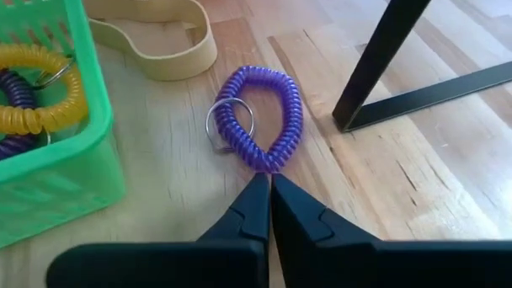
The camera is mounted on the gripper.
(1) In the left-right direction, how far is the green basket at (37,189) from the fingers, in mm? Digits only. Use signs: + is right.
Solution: -69
